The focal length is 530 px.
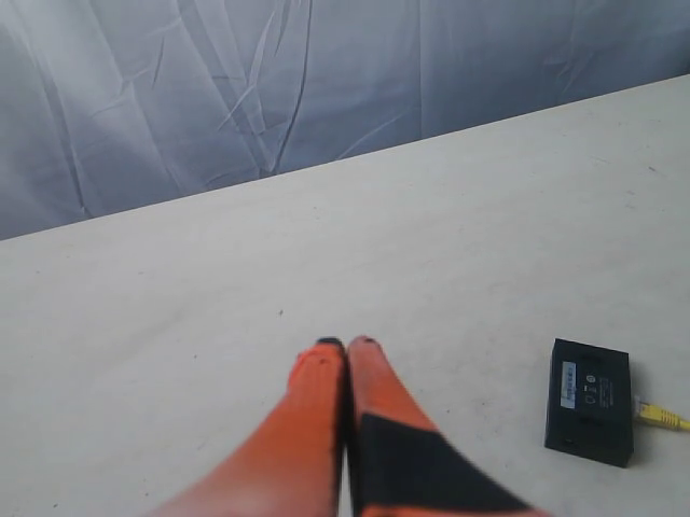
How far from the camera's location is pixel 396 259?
1.802ft

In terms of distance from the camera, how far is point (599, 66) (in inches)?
34.98

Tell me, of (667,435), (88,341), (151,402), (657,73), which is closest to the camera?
(667,435)

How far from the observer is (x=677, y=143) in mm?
672

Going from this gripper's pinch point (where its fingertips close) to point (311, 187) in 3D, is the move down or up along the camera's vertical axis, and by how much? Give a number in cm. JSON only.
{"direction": "up", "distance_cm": 9.0}

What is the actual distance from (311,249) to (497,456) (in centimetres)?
27.6

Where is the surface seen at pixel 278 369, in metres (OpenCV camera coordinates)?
(-0.055, 0.116, 0.453)

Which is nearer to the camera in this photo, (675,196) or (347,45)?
(675,196)

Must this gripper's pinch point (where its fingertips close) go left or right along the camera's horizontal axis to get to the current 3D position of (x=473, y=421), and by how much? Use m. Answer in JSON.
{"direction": "right", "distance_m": 0.097}

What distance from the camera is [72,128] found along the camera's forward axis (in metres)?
0.707

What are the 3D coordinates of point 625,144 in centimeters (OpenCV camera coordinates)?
(35.8, -11.4, 68.0)

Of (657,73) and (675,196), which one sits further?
(657,73)

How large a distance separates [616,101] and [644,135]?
97 millimetres

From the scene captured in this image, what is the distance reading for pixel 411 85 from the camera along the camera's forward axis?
0.820 m

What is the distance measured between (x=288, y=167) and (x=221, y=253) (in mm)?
297

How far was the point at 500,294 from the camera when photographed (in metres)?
0.500

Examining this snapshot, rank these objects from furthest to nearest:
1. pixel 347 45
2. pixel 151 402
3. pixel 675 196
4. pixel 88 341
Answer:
pixel 347 45 > pixel 675 196 > pixel 88 341 > pixel 151 402

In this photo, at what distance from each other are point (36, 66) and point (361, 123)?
442mm

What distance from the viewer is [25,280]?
56.6 cm

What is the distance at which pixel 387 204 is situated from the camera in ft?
2.045

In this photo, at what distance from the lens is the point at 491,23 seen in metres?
0.793

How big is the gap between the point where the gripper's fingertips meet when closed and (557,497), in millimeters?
312

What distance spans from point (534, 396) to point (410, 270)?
0.169 m

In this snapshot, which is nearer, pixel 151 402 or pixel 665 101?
pixel 151 402

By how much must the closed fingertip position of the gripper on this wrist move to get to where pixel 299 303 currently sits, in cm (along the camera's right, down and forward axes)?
(-4.4, 3.4, 39.1)

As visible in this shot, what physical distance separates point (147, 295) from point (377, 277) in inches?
9.14

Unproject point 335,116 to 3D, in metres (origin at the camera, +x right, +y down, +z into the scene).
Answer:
(-0.012, -0.181, 0.815)
